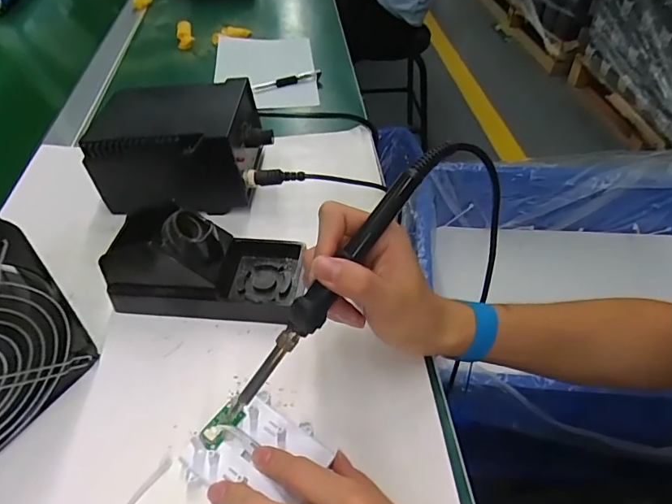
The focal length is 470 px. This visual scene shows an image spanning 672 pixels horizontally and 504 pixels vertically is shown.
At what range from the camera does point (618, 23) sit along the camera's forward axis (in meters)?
1.438

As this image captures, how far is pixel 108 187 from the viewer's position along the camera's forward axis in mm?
441

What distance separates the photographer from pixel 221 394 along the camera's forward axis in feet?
1.099

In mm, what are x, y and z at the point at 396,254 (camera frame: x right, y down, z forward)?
(38, 2, 297)

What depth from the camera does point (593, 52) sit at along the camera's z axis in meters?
1.560

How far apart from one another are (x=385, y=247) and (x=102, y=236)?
30.0cm

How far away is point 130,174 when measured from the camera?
0.434 metres

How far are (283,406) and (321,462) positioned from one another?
0.165 ft

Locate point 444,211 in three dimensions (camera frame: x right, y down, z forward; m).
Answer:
(0.194, -0.072, 0.823)

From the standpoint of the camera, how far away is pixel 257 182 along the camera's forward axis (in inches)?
17.99

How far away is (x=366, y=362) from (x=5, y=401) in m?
0.233

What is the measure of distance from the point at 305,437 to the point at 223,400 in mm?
68

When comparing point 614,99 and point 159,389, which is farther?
point 614,99

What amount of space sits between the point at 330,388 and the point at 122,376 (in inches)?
6.15

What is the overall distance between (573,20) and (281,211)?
1.792m

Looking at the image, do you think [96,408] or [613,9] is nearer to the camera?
[96,408]

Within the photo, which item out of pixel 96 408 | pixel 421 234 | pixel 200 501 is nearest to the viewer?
pixel 200 501

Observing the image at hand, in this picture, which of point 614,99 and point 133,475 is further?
point 614,99

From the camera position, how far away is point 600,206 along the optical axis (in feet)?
2.518

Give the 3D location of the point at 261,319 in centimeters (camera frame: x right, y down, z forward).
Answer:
(-6.0, 5.4, 37.6)

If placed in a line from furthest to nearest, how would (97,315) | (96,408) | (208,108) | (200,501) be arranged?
1. (208,108)
2. (97,315)
3. (96,408)
4. (200,501)

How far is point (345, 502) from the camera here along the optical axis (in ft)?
0.760

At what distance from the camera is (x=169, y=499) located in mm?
287
